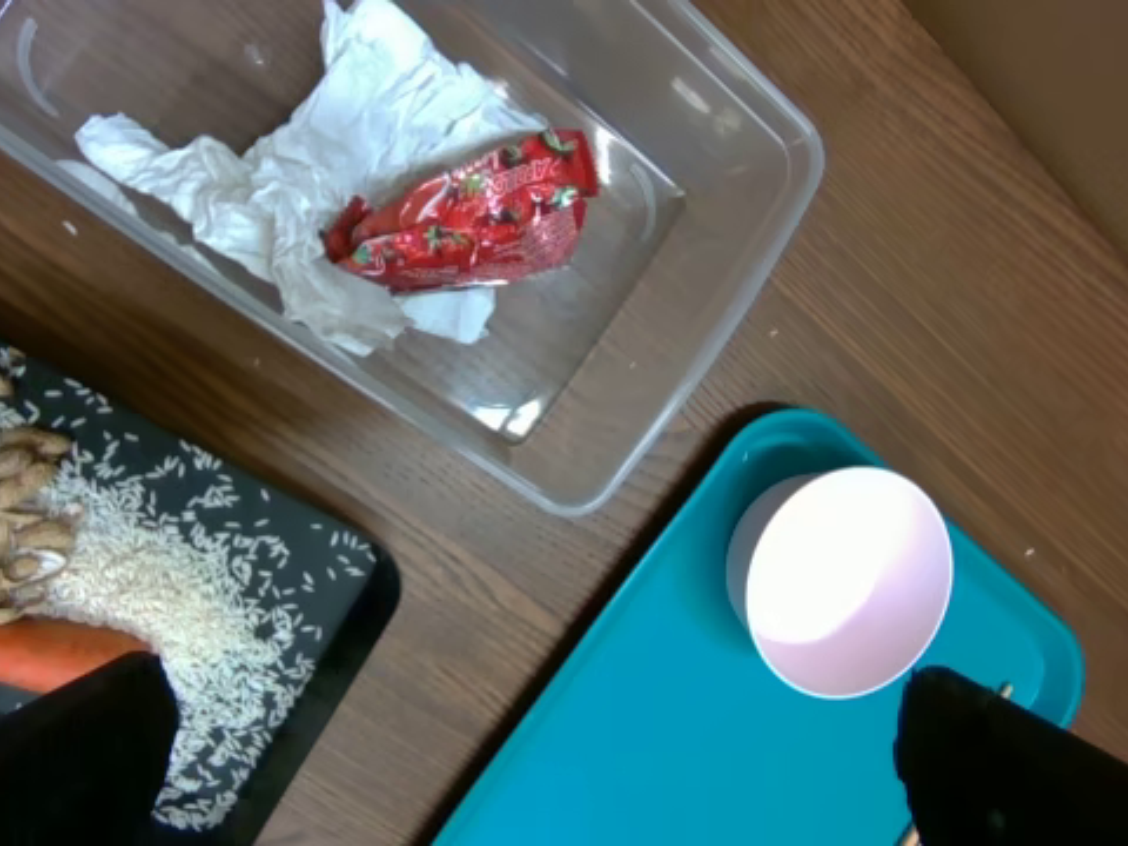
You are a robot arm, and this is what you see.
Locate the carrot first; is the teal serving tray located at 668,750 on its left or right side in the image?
Right

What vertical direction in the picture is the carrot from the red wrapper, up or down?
Down

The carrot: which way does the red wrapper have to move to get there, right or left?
Left

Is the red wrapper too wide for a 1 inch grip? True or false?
True

